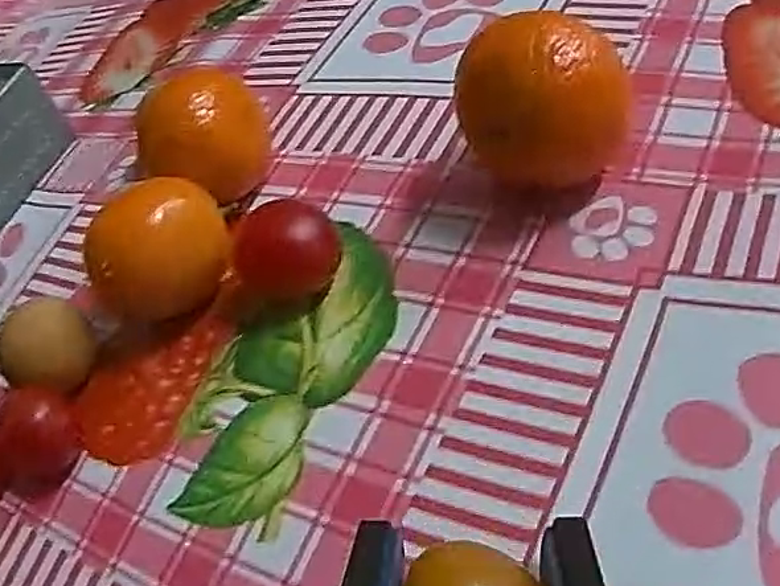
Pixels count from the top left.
Input: gripper aperture needed for the orange seen at x=541, y=81?
a) 37 mm b) 18 mm c) 77 mm
Output: a
